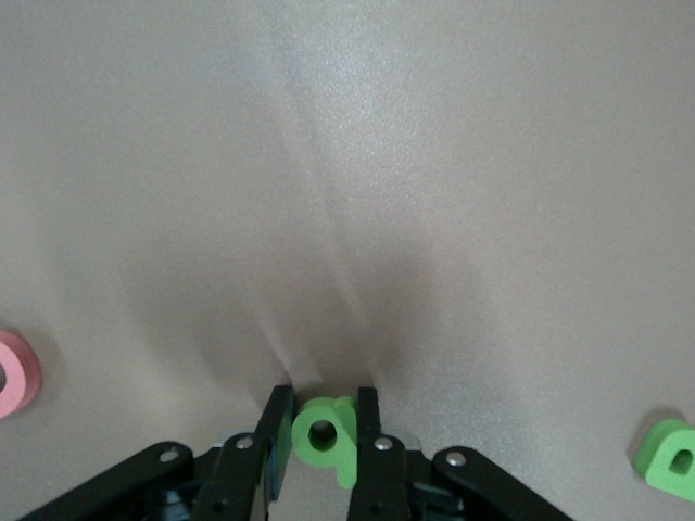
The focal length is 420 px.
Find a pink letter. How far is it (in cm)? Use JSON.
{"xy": [13, 375], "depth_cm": 15.2}
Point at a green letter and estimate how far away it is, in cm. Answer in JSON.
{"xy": [327, 437], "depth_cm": 15.9}
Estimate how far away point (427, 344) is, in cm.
15.5
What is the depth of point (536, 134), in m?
0.146
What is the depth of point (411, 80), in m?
0.145
